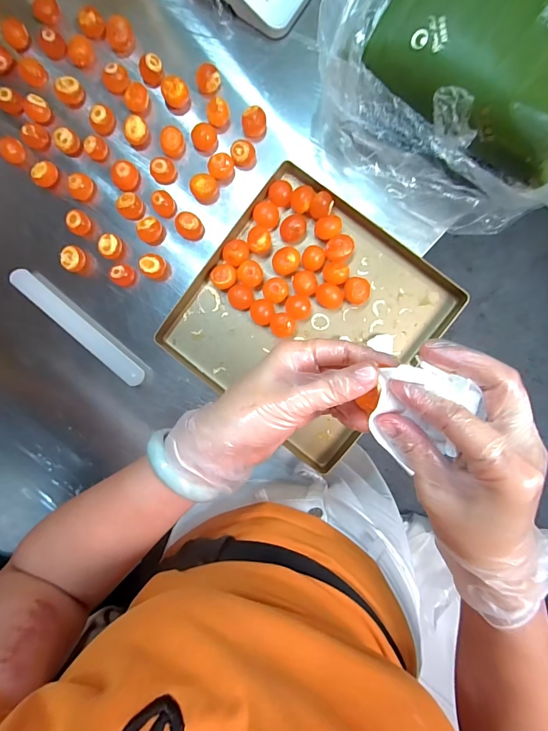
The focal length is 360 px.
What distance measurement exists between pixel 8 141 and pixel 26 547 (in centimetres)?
51.1

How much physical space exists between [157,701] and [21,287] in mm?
499

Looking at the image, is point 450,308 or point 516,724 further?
point 450,308

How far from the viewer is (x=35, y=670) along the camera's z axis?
0.202 metres

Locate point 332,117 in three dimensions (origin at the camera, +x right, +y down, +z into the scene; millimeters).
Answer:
(64, -271, 398)

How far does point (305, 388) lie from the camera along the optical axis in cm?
21.9

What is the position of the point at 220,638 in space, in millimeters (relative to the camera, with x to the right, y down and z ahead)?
(-29, 147, 196)

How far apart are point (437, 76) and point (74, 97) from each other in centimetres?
44.9

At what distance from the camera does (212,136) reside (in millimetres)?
470

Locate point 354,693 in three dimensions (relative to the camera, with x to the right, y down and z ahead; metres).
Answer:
(0.043, 0.176, 0.195)

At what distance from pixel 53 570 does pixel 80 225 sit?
40.5cm

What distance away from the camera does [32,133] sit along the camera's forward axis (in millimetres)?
477

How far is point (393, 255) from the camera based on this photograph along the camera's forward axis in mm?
461

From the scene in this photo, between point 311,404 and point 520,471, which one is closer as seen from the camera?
point 520,471

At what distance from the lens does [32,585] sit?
0.841 feet

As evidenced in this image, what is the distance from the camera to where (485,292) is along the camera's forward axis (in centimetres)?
128.9

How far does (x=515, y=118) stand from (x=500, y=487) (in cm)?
33.9

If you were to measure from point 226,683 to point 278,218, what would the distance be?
0.450m

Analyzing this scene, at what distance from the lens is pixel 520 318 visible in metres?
1.337

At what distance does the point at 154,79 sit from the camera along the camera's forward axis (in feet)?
1.557

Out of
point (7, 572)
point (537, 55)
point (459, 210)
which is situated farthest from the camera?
point (459, 210)

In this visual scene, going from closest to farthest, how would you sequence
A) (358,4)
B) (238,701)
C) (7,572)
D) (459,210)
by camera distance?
1. (238,701)
2. (7,572)
3. (358,4)
4. (459,210)
